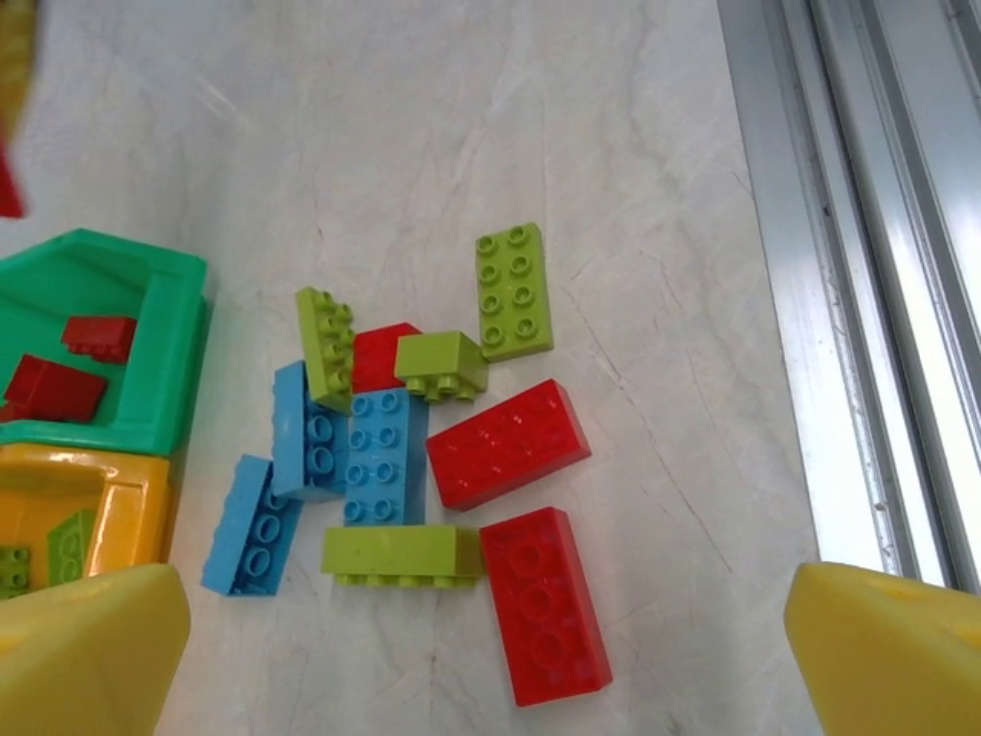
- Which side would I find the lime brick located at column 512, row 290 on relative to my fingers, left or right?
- Right.
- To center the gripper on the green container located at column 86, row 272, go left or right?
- Left.
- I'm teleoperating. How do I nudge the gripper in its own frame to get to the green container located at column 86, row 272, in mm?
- Left: 240mm, down: 33mm, forward: 283mm.
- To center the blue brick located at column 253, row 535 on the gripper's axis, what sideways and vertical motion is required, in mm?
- Left: 108mm, down: 123mm.
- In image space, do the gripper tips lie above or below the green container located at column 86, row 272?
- Below.
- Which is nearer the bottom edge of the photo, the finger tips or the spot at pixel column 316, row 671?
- The spot at pixel column 316, row 671.
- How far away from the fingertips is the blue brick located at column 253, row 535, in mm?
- Approx. 224mm.
